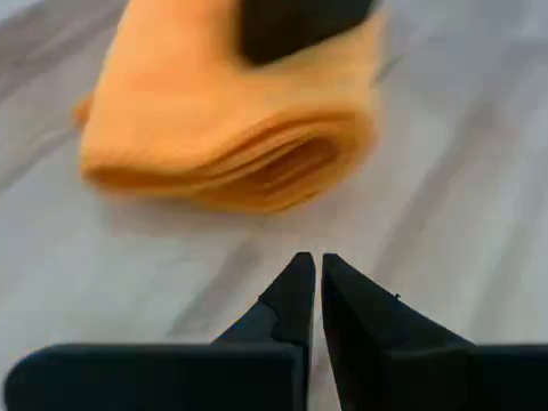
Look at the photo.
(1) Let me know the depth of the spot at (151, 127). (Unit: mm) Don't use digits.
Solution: One hundred sixteen millimetres
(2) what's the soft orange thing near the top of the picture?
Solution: it's a cloth, folded over into layers.
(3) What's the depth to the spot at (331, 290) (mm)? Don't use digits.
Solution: Eighty-five millimetres
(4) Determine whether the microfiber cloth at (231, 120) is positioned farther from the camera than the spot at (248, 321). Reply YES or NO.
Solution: YES
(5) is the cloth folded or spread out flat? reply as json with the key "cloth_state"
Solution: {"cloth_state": "folded"}
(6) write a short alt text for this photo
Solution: a folded orange cloth lies on a pale, streaky surface in front of a black gripper.
